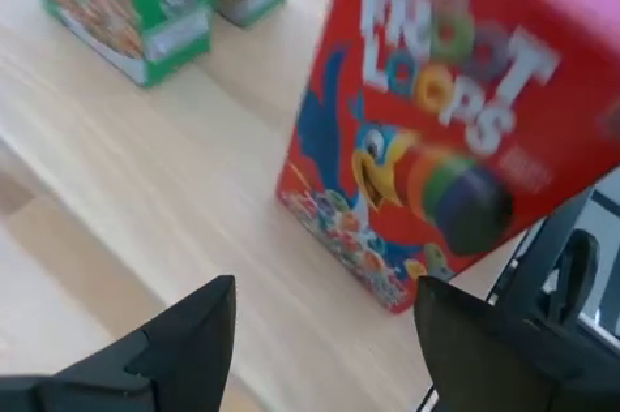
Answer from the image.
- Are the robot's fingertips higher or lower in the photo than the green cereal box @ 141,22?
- Lower.
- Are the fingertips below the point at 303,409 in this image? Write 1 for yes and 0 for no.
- 0.
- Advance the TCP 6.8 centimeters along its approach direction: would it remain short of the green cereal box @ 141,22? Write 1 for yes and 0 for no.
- 1
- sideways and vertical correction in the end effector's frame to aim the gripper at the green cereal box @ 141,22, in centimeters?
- Left 6.8 centimeters, up 7.2 centimeters.
